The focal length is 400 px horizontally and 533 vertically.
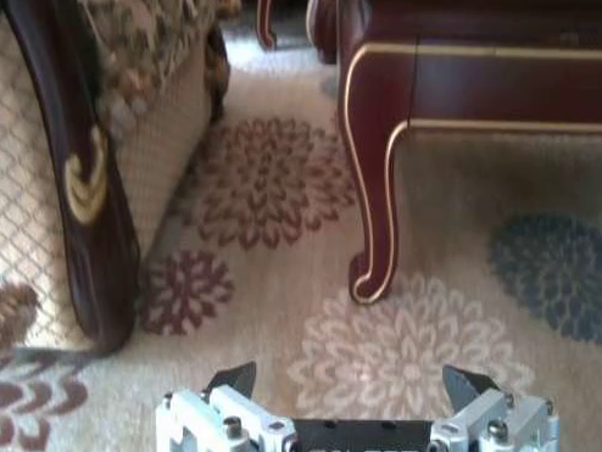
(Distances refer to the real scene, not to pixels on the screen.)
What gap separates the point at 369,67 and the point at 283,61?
129.4cm

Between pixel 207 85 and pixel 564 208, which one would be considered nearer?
pixel 564 208

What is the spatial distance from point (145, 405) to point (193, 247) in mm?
353

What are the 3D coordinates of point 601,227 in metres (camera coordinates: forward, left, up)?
(0.999, -0.806, -0.001)

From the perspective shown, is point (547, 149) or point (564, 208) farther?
point (547, 149)

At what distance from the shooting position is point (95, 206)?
26.01 inches

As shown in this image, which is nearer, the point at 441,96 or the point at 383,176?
the point at 441,96

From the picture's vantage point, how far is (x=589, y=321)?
30.94 inches

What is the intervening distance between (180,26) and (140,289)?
17.30 inches

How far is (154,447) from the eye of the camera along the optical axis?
65.0 centimetres

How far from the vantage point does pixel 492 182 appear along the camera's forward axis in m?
1.163

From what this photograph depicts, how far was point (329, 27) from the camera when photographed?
1769 mm

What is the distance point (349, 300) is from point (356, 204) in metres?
0.307

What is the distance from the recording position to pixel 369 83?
660 millimetres

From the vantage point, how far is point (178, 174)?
1.075 meters

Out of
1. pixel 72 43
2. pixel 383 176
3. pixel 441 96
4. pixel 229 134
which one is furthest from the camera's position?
pixel 229 134

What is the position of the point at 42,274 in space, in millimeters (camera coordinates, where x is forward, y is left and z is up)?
(670, 418, -60)

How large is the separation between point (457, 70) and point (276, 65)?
1.307 m

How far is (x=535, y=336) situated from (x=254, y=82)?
131.3 centimetres

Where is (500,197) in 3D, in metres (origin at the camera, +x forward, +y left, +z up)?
(1.108, -0.579, 0.062)

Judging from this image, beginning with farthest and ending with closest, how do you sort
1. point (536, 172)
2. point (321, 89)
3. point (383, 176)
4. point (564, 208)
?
point (321, 89)
point (536, 172)
point (564, 208)
point (383, 176)

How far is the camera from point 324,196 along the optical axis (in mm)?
1142

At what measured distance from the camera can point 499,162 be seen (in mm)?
1233
